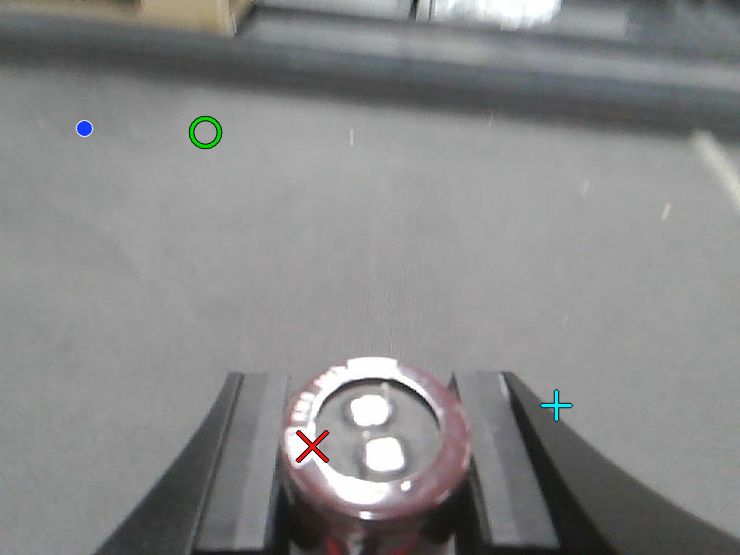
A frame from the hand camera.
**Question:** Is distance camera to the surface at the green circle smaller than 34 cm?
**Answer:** no

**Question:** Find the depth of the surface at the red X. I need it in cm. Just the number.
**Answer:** 9

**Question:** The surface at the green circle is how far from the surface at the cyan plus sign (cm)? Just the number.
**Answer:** 55

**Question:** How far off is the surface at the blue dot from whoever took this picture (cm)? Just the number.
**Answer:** 74

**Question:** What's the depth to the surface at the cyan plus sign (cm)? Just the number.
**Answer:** 47

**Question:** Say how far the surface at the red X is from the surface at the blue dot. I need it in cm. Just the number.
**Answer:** 77

